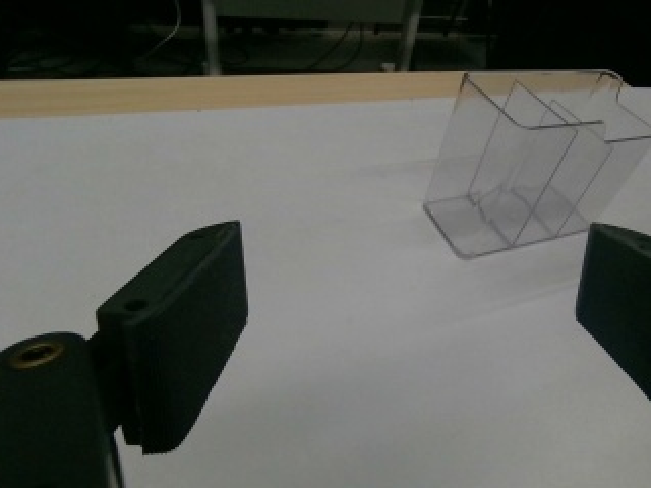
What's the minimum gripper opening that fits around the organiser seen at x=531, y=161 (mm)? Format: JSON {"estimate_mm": 135}
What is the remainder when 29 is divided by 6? 5
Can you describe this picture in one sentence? Two dark gripper fingers reach over a white-covered table with an empty clear plastic organiser on it.
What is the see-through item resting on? The white table covering
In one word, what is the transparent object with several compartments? Organiser
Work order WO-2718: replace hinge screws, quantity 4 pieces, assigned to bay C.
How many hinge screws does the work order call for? 4 pieces
